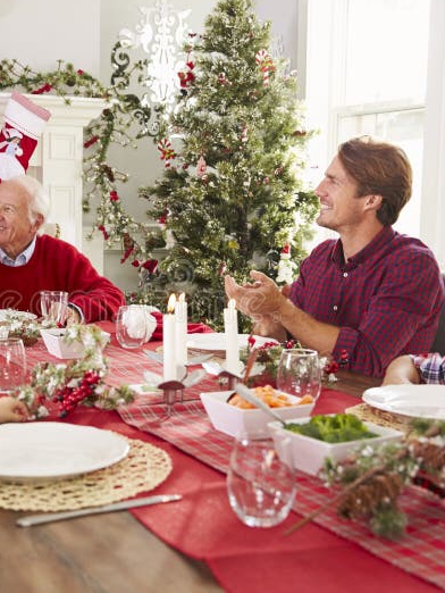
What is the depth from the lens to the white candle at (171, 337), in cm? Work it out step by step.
Edge pixels: (170, 296), (170, 381)
Physical size parallel to the image plane ≈ 15.7 cm
Size in pixels = 381 − 296 = 85 px
Focal length ≈ 790 px
Depth = focal length × physical size ÷ size in pixels = 790 × 15.7 ÷ 85 = 145.9 cm
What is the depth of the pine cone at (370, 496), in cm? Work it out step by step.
Edge pixels: (337, 508), (404, 485)
Physical size parallel to the image plane ≈ 8.3 cm
Size in pixels = √((404 − 337)² + (508 − 485)²) = 71 px
Depth = focal length × physical size ÷ size in pixels = 790 × 8.3 ÷ 71 = 92.4 cm
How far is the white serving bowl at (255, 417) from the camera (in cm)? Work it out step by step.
Edge pixels: (199, 396), (311, 413)
Physical size parallel to the image plane ≈ 18.1 cm
Size in pixels = √((311 − 199)² + (413 − 396)²) = 113 px
Depth = focal length × physical size ÷ size in pixels = 790 × 18.1 ÷ 113 = 126.5 cm
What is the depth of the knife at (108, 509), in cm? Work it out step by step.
Edge pixels: (16, 523), (182, 495)
Physical size parallel to the image plane ≈ 21.1 cm
Size in pixels = √((182 − 16)² + (523 − 495)²) = 168 px
Depth = focal length × physical size ÷ size in pixels = 790 × 21.1 ÷ 168 = 99.2 cm
